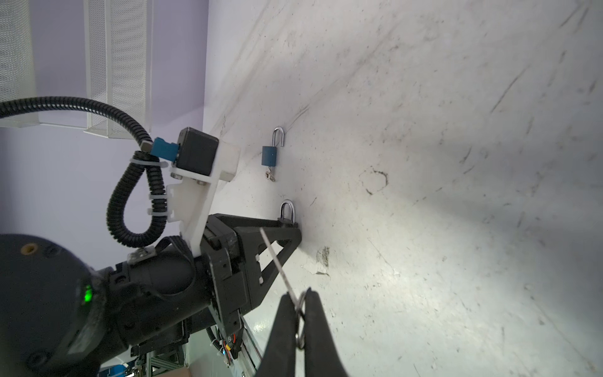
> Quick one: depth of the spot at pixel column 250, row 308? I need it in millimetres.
around 175 millimetres
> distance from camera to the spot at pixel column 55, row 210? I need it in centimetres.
around 47.5 centimetres
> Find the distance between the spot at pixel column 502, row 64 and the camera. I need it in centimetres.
around 10.7 centimetres
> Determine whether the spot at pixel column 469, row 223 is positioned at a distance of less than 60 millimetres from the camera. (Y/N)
N
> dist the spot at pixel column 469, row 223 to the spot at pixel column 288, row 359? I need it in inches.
around 4.6 inches
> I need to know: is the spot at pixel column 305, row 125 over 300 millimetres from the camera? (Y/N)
N
